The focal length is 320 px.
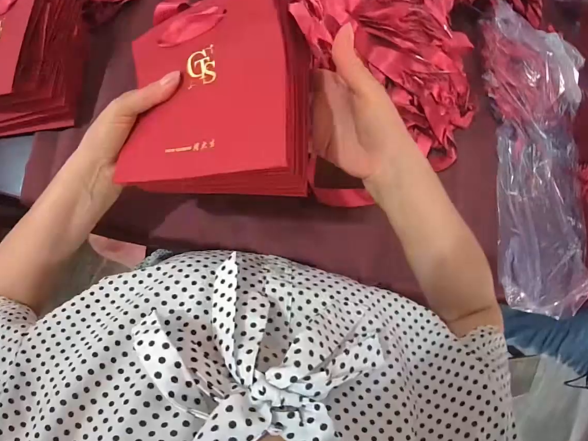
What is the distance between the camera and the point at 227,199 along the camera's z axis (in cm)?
33.2

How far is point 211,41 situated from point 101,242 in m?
0.878

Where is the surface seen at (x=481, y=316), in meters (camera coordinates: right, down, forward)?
(0.202, 0.101, 0.283)

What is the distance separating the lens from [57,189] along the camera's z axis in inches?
8.39

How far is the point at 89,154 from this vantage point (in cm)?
21.2

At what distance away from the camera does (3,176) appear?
26.6 cm

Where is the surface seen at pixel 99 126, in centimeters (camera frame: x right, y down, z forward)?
(-14.8, -7.3, 20.5)

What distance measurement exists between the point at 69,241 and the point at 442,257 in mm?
331

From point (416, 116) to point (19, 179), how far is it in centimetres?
50.1

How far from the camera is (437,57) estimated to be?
330 mm

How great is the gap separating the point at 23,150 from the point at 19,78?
3.90 inches

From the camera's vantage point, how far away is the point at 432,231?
24.7 centimetres

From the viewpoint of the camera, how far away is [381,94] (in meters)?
0.214

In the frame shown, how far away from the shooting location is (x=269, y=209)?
0.339 m

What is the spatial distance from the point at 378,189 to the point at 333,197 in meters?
0.108

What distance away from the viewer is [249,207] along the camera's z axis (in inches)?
13.16

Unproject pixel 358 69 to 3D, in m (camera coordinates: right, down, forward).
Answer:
(0.048, -0.102, 0.200)
